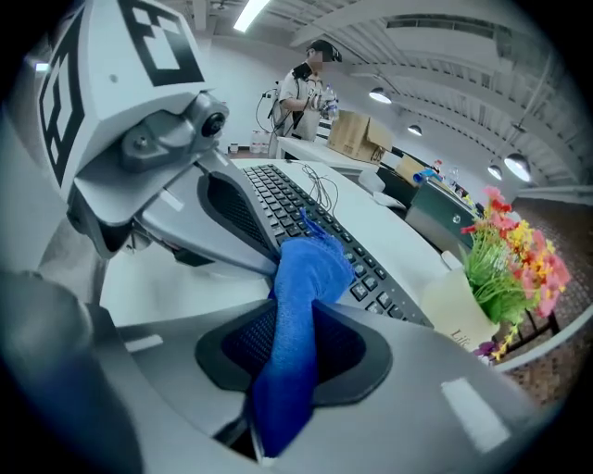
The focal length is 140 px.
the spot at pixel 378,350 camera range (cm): 3.9
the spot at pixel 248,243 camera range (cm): 9.4
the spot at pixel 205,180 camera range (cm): 7.5
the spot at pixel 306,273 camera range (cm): 10.6
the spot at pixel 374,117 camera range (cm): 336.0
